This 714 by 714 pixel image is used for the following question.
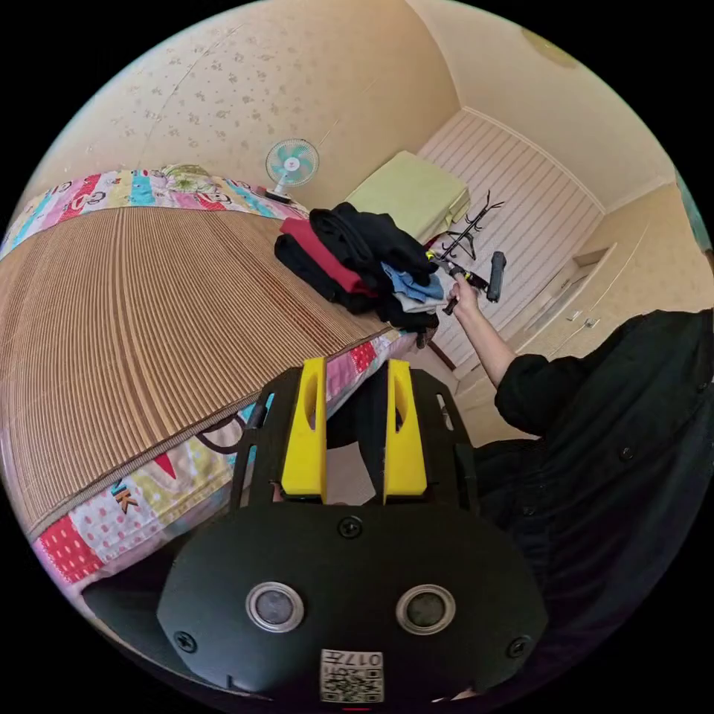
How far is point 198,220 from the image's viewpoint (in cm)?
50.5

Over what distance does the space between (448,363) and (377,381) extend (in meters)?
2.65

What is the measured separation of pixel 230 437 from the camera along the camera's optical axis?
23.0 centimetres

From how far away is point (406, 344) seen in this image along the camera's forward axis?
2.873 feet

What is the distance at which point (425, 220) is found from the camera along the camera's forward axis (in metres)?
1.86

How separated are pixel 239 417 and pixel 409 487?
262 millimetres

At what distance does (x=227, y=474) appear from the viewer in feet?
0.70

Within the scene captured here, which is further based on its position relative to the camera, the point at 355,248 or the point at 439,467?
the point at 355,248

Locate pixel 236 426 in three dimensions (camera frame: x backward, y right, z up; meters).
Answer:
(-0.242, -0.161, -0.083)

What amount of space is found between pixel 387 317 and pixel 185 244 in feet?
2.31

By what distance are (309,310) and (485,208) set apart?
249.1 cm

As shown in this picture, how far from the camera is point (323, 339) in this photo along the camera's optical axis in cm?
48.4

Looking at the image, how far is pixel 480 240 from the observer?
6.497ft

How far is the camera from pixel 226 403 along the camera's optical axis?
0.25 metres

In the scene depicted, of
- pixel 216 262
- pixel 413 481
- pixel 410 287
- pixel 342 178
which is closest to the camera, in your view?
pixel 413 481

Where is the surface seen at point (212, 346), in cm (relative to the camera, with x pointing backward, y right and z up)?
(-29.0, -23.6, 2.8)

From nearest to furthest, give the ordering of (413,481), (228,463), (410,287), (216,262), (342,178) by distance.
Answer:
(413,481)
(228,463)
(216,262)
(410,287)
(342,178)

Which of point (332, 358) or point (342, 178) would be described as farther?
point (342, 178)

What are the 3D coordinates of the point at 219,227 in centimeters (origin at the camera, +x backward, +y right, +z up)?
(-54.6, -49.0, 47.5)

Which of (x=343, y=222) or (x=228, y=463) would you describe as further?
(x=343, y=222)

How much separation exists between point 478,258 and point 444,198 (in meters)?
0.81

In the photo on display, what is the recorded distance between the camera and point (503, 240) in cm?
187.0

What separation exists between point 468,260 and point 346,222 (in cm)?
220.8
